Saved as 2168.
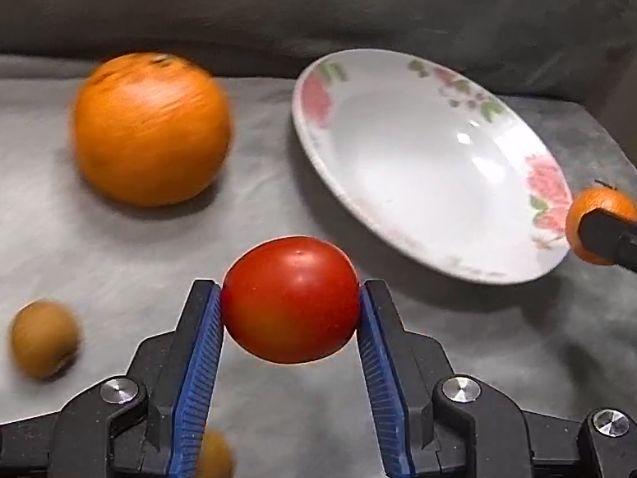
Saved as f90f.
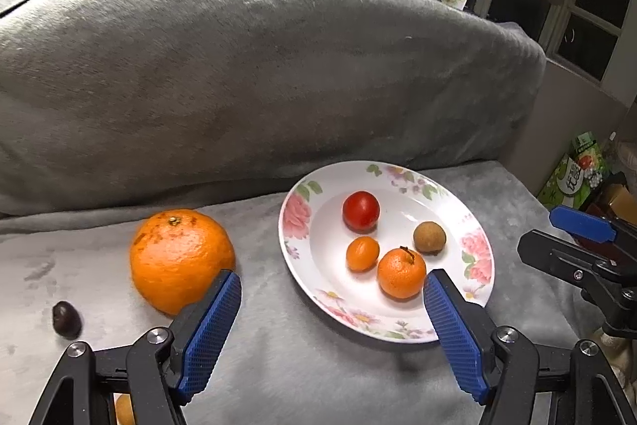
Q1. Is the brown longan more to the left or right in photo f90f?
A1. right

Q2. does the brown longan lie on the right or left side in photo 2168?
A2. left

